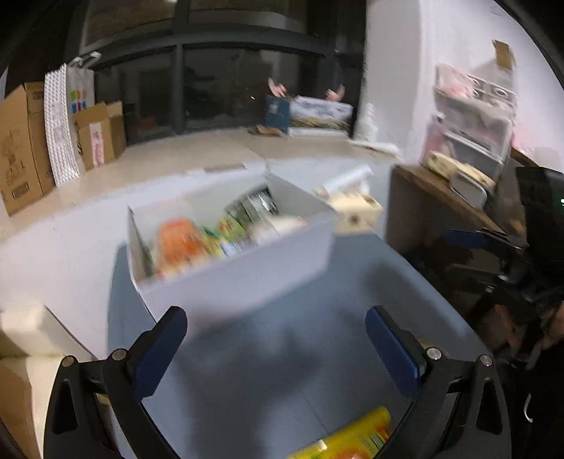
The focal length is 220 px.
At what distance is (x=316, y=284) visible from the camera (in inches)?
13.92

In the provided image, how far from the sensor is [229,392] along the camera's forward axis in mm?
208

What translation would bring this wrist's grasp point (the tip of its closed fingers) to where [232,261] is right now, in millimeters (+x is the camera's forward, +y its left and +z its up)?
(101, 50, 16)

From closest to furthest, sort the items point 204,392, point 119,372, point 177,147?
point 119,372
point 204,392
point 177,147

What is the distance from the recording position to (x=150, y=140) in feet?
2.412

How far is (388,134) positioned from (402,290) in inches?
25.30

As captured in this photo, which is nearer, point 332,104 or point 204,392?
point 204,392

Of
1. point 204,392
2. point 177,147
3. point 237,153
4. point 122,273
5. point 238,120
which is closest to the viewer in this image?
point 204,392

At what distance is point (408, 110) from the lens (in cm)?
56.6

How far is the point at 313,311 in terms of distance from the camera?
0.311 meters

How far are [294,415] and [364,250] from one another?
345mm

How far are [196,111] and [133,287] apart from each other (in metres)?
0.795

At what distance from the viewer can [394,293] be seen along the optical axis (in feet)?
1.116

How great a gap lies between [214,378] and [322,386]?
0.132 m

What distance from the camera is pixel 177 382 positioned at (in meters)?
0.206

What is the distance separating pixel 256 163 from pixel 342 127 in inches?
23.06

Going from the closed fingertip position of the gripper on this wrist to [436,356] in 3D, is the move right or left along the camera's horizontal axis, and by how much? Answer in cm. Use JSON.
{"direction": "right", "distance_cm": 6.2}

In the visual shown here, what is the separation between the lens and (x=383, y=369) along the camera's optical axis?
0.231 metres

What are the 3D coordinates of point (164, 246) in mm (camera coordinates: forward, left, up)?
(266, 154, -4)

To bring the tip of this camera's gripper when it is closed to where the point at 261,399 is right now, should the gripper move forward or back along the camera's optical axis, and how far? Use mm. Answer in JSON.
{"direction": "forward", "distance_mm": 73}

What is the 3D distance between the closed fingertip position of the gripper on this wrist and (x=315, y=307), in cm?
20.4

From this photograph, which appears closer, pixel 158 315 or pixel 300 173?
pixel 158 315

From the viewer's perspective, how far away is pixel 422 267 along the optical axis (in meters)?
1.076

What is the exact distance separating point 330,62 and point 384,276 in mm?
1061

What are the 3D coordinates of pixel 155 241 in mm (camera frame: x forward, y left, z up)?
(351, 222, 5)

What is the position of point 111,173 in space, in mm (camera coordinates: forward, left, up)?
(427, 441, 186)
